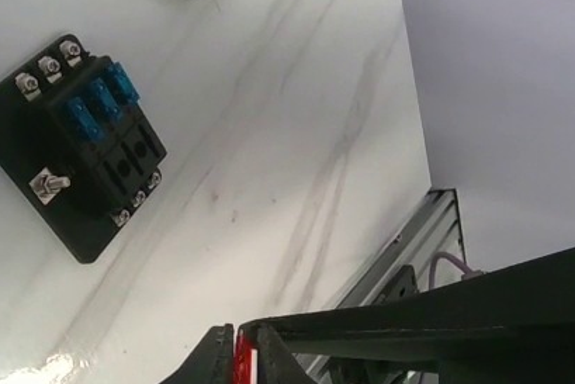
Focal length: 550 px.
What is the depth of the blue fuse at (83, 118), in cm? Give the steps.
Physical span ≈ 1.9 cm
Edges: (71, 100), (98, 140)
Apparent span = √((98 - 71)² + (140 - 100)²) = 48 px
Distance = focal length · physical span / apparent span = 550 · 1.9 / 48 = 21.8 cm
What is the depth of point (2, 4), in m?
0.230
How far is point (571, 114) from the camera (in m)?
0.607
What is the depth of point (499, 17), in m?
0.590
